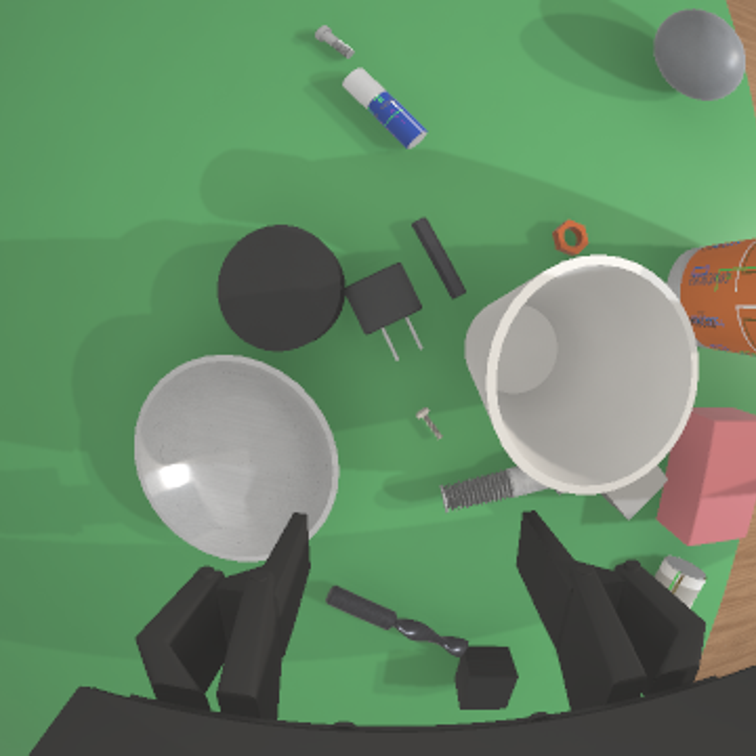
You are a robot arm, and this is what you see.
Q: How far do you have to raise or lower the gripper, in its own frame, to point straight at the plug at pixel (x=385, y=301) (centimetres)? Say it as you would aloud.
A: Up eight centimetres.
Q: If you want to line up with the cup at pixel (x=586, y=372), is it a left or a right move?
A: Right.
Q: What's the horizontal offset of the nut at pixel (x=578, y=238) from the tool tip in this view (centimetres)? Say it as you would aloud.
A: Right nine centimetres.
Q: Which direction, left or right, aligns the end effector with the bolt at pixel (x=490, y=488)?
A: Right.
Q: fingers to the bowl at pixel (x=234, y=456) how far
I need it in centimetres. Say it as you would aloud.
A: Thirteen centimetres.
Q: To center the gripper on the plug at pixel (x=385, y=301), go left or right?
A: Left.
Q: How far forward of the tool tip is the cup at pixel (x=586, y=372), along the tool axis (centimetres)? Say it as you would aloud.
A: Five centimetres.
